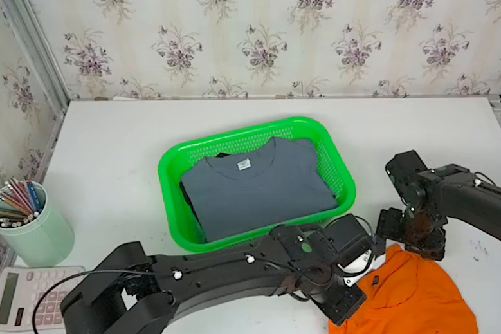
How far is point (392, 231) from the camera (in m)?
0.866
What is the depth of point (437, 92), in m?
1.266
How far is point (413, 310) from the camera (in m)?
0.872
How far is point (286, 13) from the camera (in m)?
1.091
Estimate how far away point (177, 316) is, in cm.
47.8
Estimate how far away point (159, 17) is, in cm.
109.6
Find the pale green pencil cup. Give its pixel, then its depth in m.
(22, 212), 0.892 m
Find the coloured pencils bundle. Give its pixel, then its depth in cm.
(18, 203), 88.3 cm
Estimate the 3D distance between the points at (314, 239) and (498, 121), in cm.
76.7
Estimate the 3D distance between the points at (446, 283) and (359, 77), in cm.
56.0
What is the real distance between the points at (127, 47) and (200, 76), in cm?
19.4
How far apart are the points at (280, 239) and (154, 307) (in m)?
0.204
